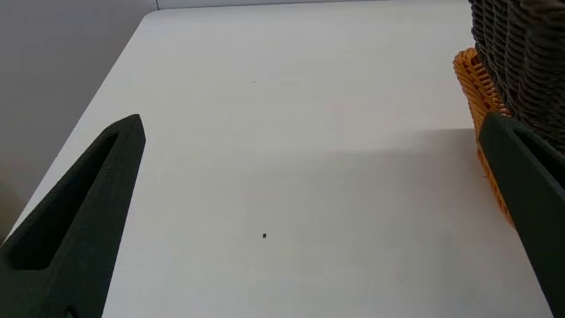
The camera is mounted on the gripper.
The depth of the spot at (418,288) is 12.9 in.
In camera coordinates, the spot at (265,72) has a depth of 22.4 in.
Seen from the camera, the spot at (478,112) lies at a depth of 13.7 in.
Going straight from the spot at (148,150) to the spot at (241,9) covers 14.3 in.
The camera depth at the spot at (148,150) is 18.1 in.
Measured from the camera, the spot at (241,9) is 28.6 in away.
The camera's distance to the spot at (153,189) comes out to 16.4 in.
